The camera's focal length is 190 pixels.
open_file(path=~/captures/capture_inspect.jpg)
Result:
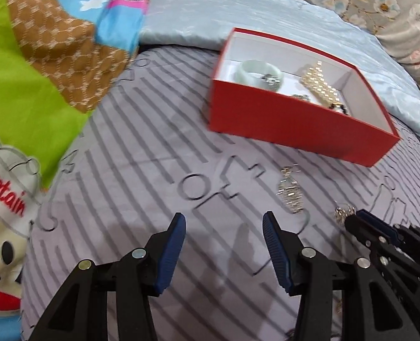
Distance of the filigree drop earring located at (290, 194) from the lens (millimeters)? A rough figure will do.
173

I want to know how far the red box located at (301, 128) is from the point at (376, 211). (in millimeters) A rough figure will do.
143

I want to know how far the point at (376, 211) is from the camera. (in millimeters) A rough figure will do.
165

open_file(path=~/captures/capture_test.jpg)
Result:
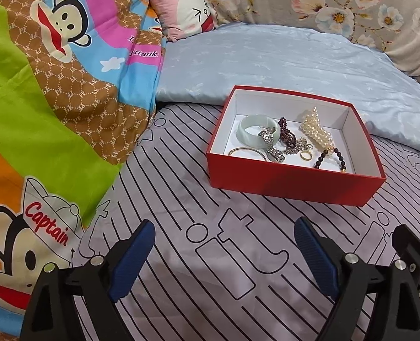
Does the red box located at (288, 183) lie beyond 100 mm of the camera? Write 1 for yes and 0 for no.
1

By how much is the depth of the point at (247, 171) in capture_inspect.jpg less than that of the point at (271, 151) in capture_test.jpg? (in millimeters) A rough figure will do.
103

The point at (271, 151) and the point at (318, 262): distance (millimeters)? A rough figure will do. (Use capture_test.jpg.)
231

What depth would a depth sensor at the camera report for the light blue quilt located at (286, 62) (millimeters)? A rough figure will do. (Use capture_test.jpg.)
465

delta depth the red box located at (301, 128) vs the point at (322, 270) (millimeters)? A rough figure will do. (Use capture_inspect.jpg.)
114

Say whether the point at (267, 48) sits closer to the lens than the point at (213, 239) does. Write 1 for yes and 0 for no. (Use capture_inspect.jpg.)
0

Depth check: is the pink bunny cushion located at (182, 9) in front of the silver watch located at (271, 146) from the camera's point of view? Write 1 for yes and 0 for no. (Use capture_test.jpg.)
0

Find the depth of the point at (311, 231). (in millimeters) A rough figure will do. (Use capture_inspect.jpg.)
155

